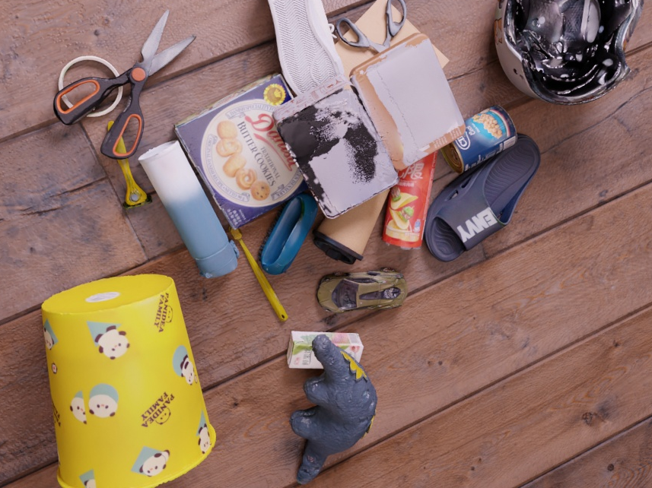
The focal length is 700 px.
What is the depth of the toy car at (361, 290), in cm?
119.0
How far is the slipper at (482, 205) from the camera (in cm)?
119.0
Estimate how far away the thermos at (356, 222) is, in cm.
113.0
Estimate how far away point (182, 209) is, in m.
1.028
